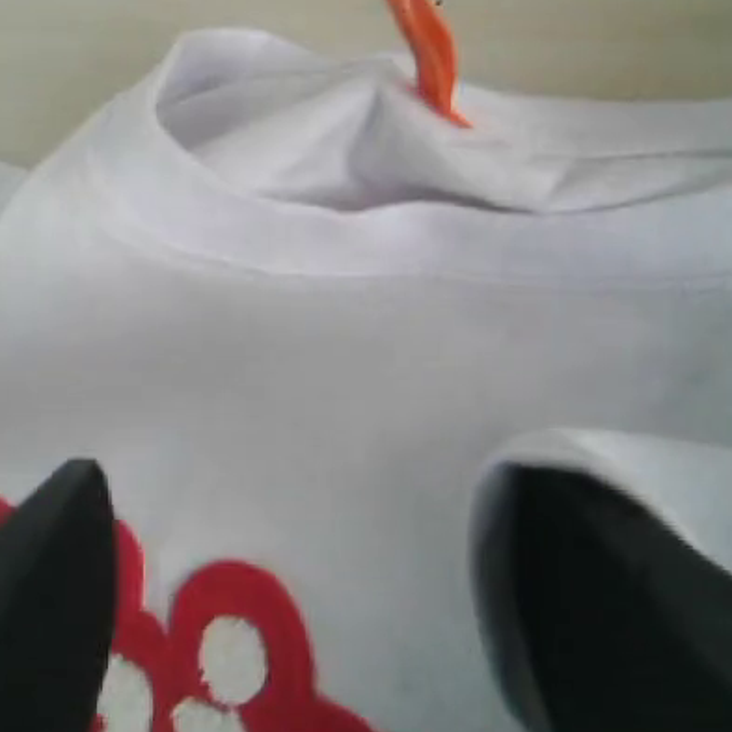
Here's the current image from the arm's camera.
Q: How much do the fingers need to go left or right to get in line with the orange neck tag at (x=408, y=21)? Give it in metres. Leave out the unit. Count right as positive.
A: 0.016
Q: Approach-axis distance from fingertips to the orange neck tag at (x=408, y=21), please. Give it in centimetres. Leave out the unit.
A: 5.1
